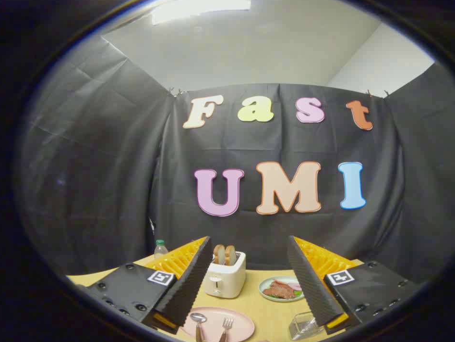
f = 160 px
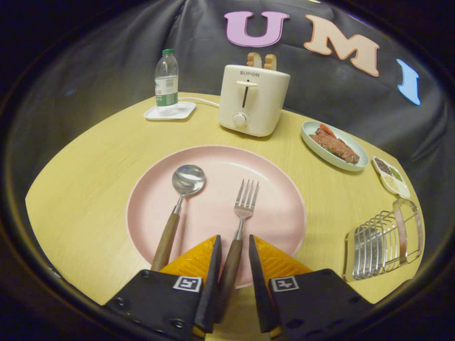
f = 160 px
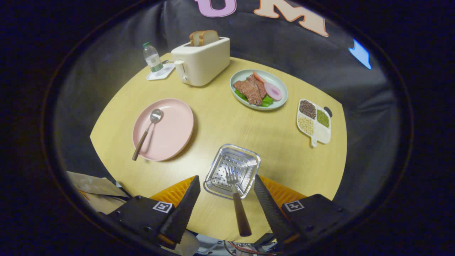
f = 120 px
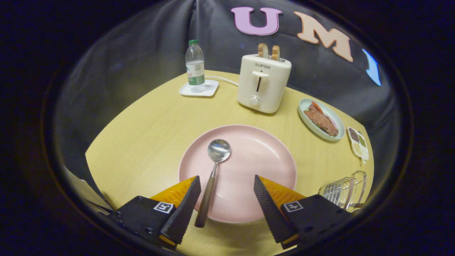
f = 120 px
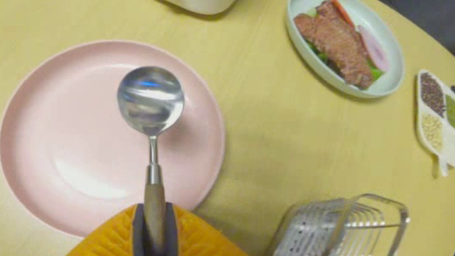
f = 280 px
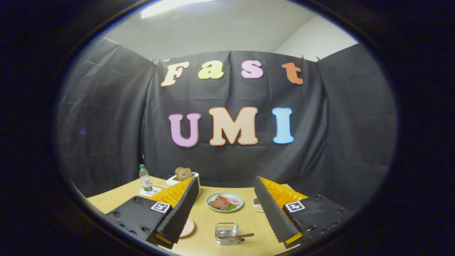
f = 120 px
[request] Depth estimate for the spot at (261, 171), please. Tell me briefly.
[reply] Depth: 80.5 centimeters.
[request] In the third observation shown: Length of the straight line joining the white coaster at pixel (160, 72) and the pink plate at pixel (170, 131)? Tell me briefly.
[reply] Just about 36.8 centimeters.
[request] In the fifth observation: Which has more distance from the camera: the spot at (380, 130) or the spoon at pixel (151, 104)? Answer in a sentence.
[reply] I think the spot at (380, 130).
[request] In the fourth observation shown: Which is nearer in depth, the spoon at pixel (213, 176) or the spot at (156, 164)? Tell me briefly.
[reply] The spoon at pixel (213, 176), I think.
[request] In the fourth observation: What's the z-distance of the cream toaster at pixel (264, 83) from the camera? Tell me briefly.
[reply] 24.7 centimeters, roughly.
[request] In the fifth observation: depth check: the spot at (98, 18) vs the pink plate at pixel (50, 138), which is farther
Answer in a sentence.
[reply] The spot at (98, 18) is deeper.
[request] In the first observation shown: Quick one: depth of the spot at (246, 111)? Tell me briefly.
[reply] Somewhere near 100.2 centimeters.
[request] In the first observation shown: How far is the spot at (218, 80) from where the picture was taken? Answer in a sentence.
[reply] I'd say 194.7 centimeters.
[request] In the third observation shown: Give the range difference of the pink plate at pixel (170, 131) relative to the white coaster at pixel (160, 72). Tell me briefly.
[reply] Approximately -9.9 centimeters.
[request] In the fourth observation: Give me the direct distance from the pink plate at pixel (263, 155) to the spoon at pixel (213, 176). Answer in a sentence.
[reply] The distance is about 11.0 centimeters.
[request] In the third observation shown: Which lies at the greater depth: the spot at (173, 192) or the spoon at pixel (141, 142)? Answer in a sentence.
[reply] That's the spoon at pixel (141, 142).
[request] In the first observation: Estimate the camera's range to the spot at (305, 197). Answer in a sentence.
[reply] It's about 73.7 centimeters away.
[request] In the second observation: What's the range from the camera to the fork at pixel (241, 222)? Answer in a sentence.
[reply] The fork at pixel (241, 222) sits about 16.4 centimeters away.
